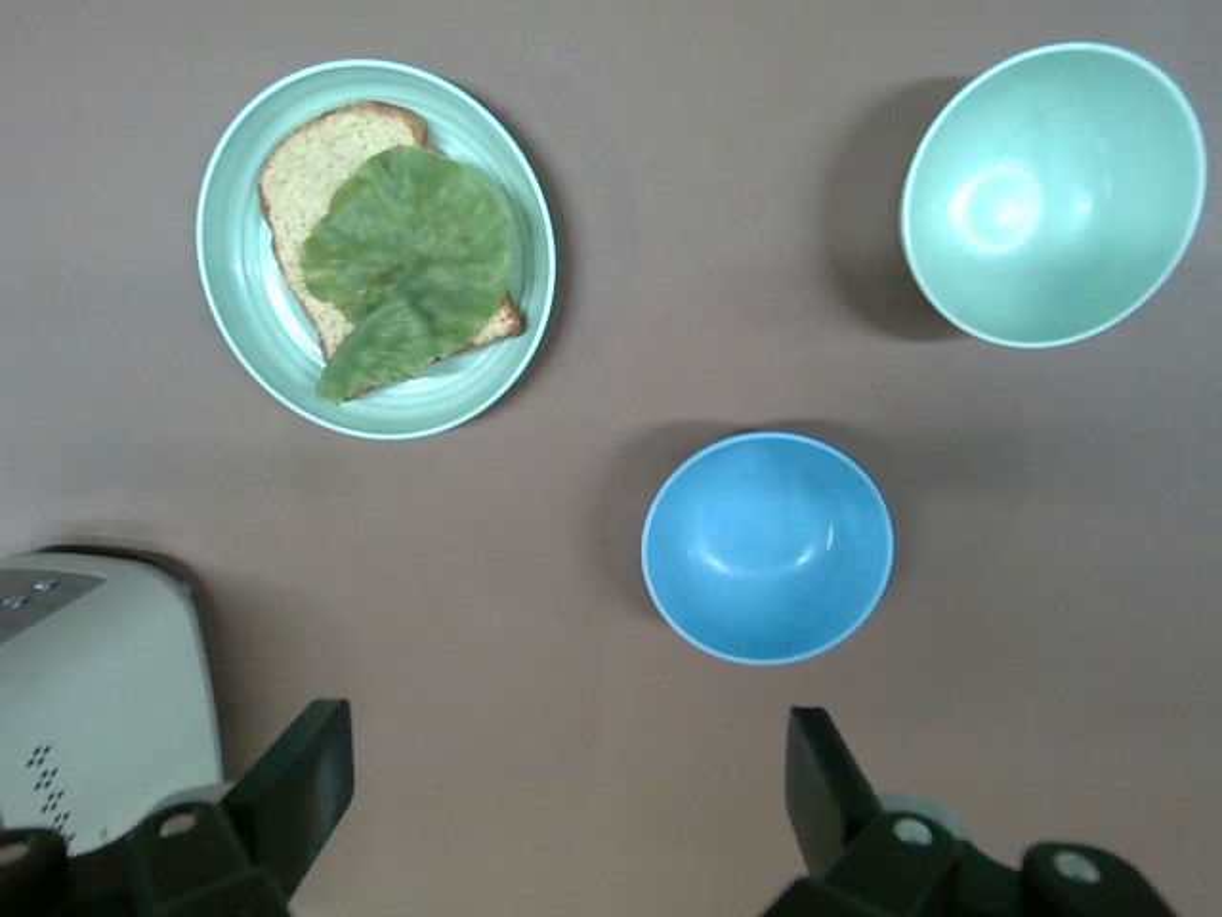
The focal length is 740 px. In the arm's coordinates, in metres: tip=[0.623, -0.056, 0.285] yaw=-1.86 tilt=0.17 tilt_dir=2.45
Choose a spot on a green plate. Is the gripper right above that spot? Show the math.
Green plate: at (256, 314)
Where the gripper would land: (631, 452)
Gap right in the image: about -0.213 m
Gap up in the image: about 0.086 m
Image right, in the arm's axes = (cos(yaw), sin(yaw)) = (cos(-1.86), sin(-1.86)) = (-0.285, -0.958)
Image up, in the arm's axes = (-sin(yaw), cos(yaw)) = (0.958, -0.285)
Move = gap right * image right + gap up * image up = -0.213 * (-0.285, -0.958) + 0.086 * (0.958, -0.285) = (0.143, 0.180) m
Target = tip + move = (0.623, -0.056) + (0.143, 0.180) = (0.766, 0.124) m
Length of the move = sqrt(0.143^2 + 0.180^2) = 0.230 m
Lined up (within 0.02 m)? 0.230 >= 0.02, so no
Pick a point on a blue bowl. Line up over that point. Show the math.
Blue bowl: at (766, 545)
Where the gripper would land: (631, 452)
Gap right in the image: about 0.081 m
Gap up in the image: about -0.055 m
Image right, in the arm's axes = (cos(yaw), sin(yaw)) = (cos(-1.86), sin(-1.86)) = (-0.285, -0.958)
Image up, in the arm's axes = (-sin(yaw), cos(yaw)) = (0.958, -0.285)
Move = gap right * image right + gap up * image up = 0.081 * (-0.285, -0.958) + (-0.055) * (0.958, -0.285) = (-0.076, -0.062) m
Target = tip + move = (0.623, -0.056) + (-0.076, -0.062) = (0.547, -0.118) m
Length of the move = sqrt((-0.076)^2 + (-0.062)^2) = 0.098 m
Lined up already (within 0.02 m)? 0.098 >= 0.02, so no
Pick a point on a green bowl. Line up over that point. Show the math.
Green bowl: at (1054, 190)
Where the gripper would land: (631, 452)
Gap right in the image: about 0.222 m
Gap up in the image: about 0.143 m
Image right, in the arm's axes = (cos(yaw), sin(yaw)) = (cos(-1.86), sin(-1.86)) = (-0.285, -0.958)
Image up, in the arm's axes = (-sin(yaw), cos(yaw)) = (0.958, -0.285)
Move = gap right * image right + gap up * image up = 0.222 * (-0.285, -0.958) + 0.143 * (0.958, -0.285) = (0.074, -0.253) m
Target = tip + move = (0.623, -0.056) + (0.074, -0.253) = (0.697, -0.309) m
Length of the move = sqrt(0.074^2 + (-0.253)^2) = 0.264 m
Lined up already (within 0.02 m)? 0.264 >= 0.02, so no
